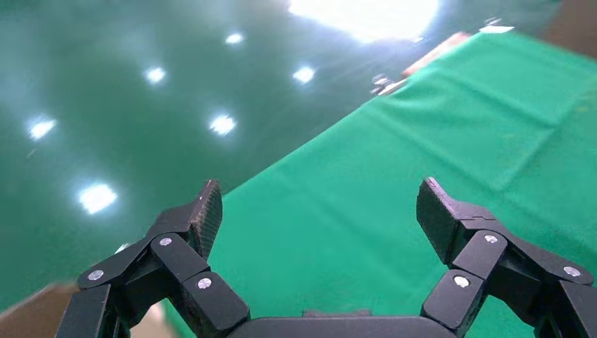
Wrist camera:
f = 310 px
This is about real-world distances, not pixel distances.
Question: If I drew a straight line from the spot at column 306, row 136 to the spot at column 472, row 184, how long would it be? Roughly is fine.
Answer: ~324 mm

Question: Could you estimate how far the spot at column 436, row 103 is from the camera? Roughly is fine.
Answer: ~692 mm

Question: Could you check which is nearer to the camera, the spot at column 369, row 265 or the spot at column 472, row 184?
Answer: The spot at column 369, row 265

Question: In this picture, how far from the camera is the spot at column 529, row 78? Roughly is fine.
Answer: ~765 mm

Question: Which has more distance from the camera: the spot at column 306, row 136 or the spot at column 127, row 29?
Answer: The spot at column 127, row 29

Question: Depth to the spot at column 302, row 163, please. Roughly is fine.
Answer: ~568 mm

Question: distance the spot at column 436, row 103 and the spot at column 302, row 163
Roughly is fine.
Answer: ~359 mm

